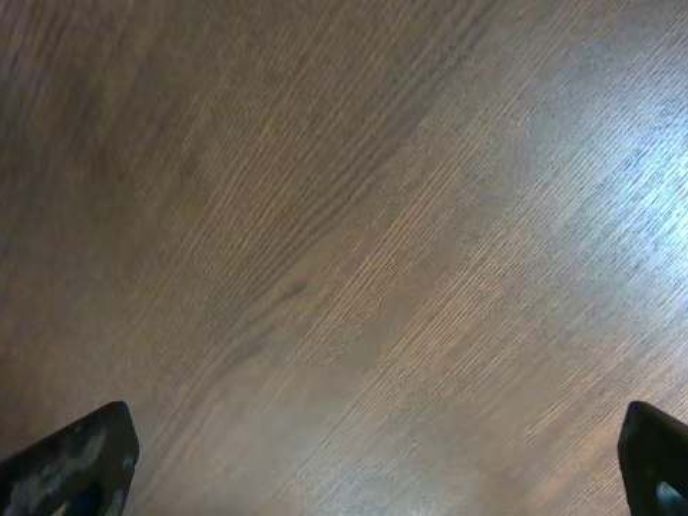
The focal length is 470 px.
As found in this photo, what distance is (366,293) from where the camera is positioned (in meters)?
0.280

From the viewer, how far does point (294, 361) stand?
0.301m

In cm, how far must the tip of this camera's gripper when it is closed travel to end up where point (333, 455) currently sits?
25.4

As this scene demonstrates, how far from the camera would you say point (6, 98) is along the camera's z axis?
25.8 cm

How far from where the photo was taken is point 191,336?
0.301m

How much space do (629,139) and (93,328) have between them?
0.335 m

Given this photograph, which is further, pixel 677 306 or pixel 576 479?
pixel 576 479

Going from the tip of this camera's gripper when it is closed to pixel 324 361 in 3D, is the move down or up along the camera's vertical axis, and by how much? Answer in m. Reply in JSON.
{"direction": "down", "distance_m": 0.032}

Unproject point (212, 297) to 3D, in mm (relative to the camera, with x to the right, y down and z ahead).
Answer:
(-79, 24, 290)

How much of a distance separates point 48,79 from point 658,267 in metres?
0.353

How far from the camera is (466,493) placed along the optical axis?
330mm

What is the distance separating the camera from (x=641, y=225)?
0.251 meters

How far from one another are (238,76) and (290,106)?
0.030m

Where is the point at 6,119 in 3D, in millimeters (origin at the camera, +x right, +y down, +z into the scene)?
(-180, -74, 262)

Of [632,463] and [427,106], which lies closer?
[632,463]

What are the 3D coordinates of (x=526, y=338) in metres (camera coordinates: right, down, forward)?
(0.114, 0.051, 0.282)

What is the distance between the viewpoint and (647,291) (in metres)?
0.265

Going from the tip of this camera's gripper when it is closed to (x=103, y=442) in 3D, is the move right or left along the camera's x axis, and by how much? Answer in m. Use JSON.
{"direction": "left", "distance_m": 0.049}

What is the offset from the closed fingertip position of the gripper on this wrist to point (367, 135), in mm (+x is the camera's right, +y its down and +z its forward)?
(5, -100, 153)

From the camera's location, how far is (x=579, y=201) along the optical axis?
249mm

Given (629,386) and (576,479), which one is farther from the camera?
(576,479)

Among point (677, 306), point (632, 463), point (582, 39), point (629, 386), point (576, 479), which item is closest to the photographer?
point (632, 463)

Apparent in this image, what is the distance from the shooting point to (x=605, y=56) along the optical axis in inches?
8.78

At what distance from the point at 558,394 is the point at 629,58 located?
0.205 metres

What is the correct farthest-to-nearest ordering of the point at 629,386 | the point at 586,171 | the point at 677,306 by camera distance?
the point at 629,386
the point at 677,306
the point at 586,171

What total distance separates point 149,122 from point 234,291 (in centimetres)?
10.5

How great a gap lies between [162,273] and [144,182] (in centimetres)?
5.4
